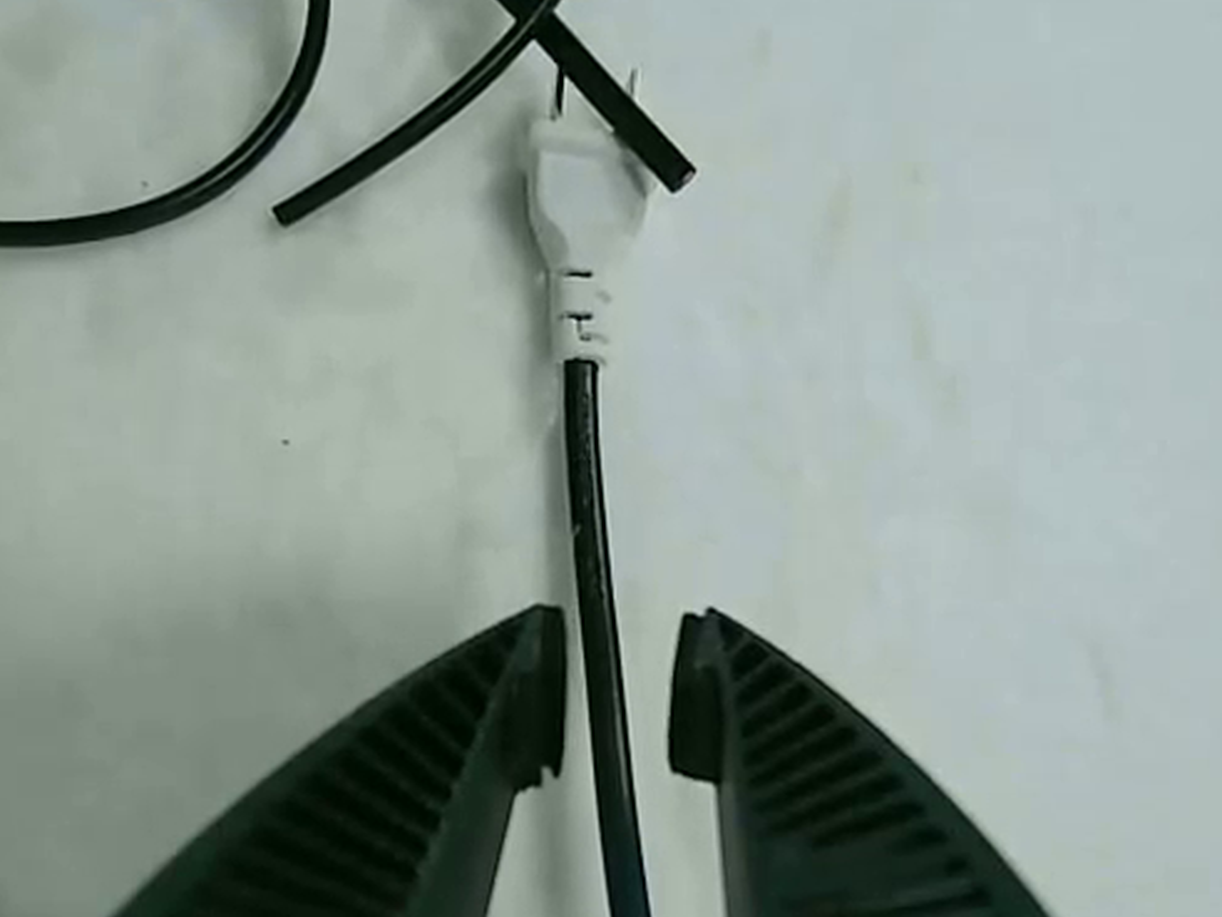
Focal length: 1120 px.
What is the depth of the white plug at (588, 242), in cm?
18.5
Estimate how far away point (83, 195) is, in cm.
17.1
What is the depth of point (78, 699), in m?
0.149
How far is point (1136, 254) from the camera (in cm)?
21.3
